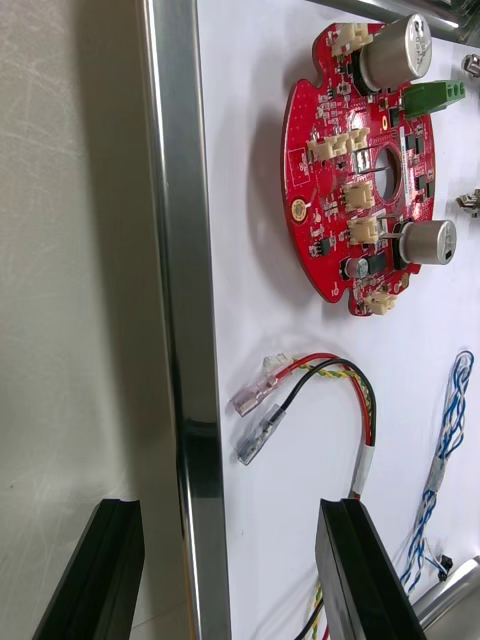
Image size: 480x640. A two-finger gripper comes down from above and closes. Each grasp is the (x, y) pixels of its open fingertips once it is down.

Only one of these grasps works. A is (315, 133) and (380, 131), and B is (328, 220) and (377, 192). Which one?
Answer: B

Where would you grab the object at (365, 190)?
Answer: [[327, 221], [379, 204]]

